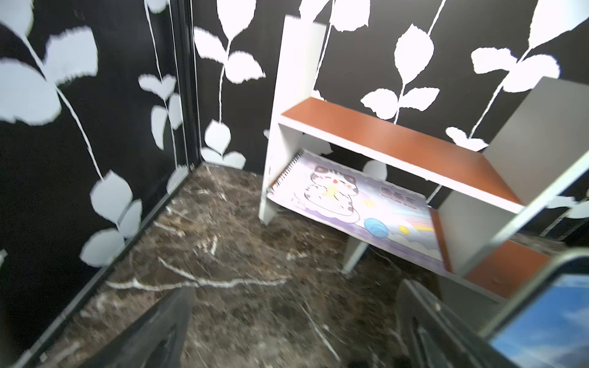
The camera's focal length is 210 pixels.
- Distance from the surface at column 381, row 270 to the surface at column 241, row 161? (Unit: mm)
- 443 mm.
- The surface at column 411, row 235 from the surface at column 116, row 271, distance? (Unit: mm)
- 478 mm.
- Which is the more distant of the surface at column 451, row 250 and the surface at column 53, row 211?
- The surface at column 451, row 250.
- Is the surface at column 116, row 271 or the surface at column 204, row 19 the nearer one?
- The surface at column 116, row 271.
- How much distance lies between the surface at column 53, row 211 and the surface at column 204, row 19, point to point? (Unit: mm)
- 414 mm.
